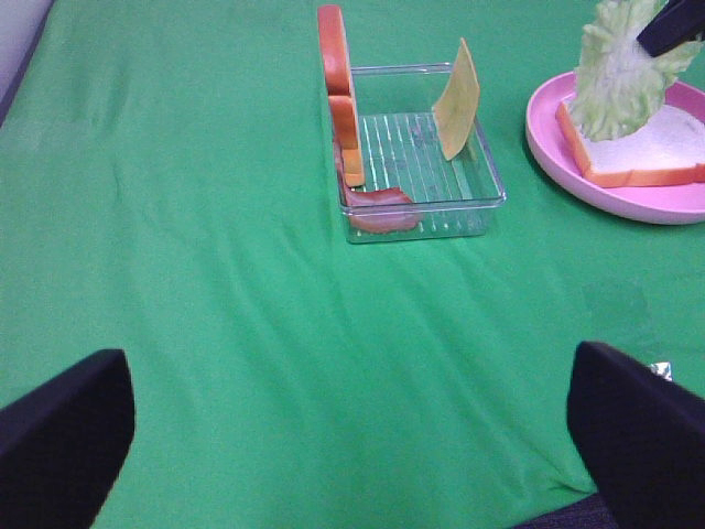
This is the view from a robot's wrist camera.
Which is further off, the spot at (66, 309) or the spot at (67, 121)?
the spot at (67, 121)
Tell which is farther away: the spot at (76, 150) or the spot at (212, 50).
the spot at (212, 50)
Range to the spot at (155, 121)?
about 55.9 centimeters
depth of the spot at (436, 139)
about 54.7 centimeters
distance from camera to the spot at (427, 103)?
about 57.2 centimeters
